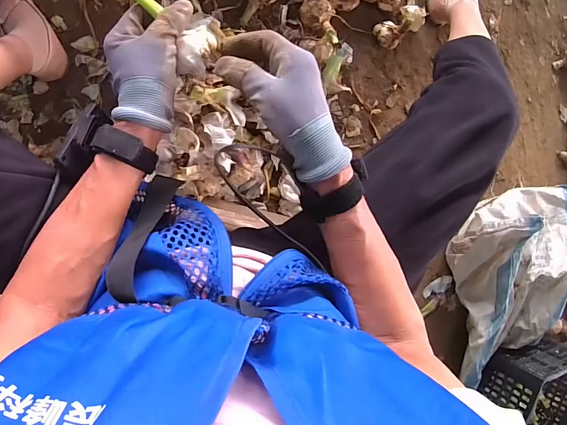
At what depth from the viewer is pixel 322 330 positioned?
8.93 inches

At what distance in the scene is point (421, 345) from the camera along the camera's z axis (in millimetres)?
332

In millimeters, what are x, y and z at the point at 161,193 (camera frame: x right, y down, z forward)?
(-119, -18, 365)

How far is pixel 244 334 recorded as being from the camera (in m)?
0.172

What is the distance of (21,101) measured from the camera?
1.809 feet

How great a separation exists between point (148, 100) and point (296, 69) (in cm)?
12.7

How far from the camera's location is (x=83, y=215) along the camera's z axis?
285 millimetres

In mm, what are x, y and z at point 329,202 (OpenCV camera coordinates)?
(40, -8, 334)

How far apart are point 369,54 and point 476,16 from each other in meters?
0.227

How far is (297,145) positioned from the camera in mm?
316

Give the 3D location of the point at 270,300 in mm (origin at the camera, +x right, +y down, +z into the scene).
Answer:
(-9, 72, 315)

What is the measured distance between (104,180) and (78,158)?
0.128 ft

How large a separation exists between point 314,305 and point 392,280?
0.264 feet

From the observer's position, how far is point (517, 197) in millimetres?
777

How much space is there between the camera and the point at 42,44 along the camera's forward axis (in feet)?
1.526

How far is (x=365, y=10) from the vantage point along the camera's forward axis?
644mm

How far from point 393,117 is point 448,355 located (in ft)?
1.884
